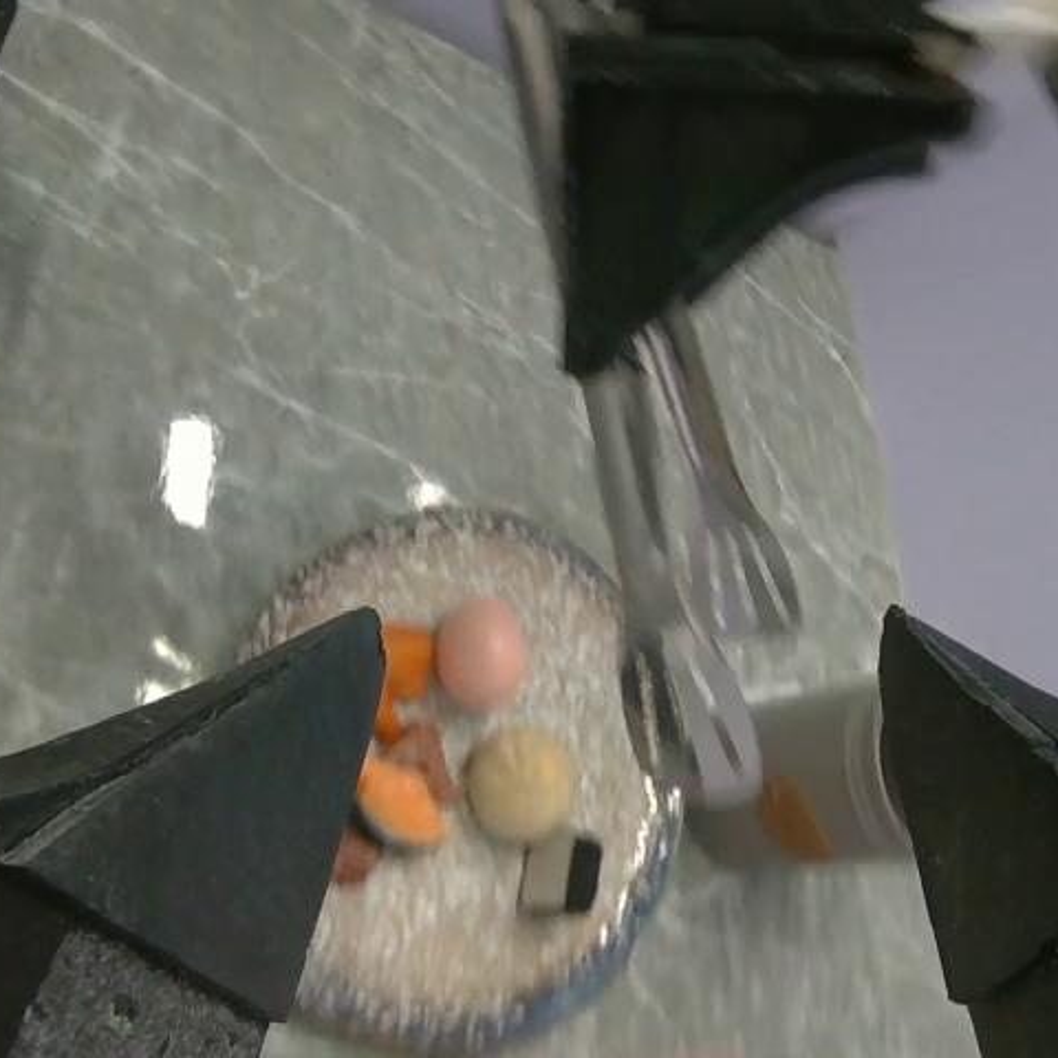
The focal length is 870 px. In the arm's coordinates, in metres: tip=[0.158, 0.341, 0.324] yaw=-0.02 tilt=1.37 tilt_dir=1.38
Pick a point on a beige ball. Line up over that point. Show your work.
Beige ball: at (519, 772)
Spot straight below the gripper: (183, 800)
Offset right in the image ≈ 0.144 m
Offset up in the image ≈ 0.022 m
Image right, in the arm's axes = (cos(yaw), sin(yaw)) = (cos(-0.02), sin(-0.02)) = (1.000, -0.020)
Image up, in the arm's axes = (-sin(yaw), cos(yaw)) = (0.020, 1.000)
Move = offset right · image right + offset up · image up = 0.144 · (1.000, -0.020) + 0.022 · (0.020, 1.000) = (0.144, 0.019) m
New position = tip + move = (0.158, 0.341) + (0.144, 0.019) = (0.302, 0.360) m
Distance to move = √(0.144² + 0.019²) = 0.145 m
Lined up to begin with (within 0.02 m)? 0.145 ≥ 0.02, so no
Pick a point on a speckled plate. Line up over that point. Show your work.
Speckled plate: at (426, 959)
Spot straight below the gripper: (183, 800)
Offset right in the image ≈ 0.120 m
Offset up in the image ≈ -0.064 m
Image right, in the arm's axes = (cos(yaw), sin(yaw)) = (cos(-0.02), sin(-0.02)) = (1.000, -0.020)
Image up, in the arm's axes = (-sin(yaw), cos(yaw)) = (0.020, 1.000)
Move = offset right · image right + offset up · image up = 0.120 · (1.000, -0.020) + (-0.064) · (0.020, 1.000) = (0.119, -0.066) m
New position = tip + move = (0.158, 0.341) + (0.119, -0.066) = (0.277, 0.275) m
Distance to move = √(0.119² + (-0.066)²) = 0.136 m
Lined up to begin with (within 0.02 m)? 0.136 ≥ 0.02, so no
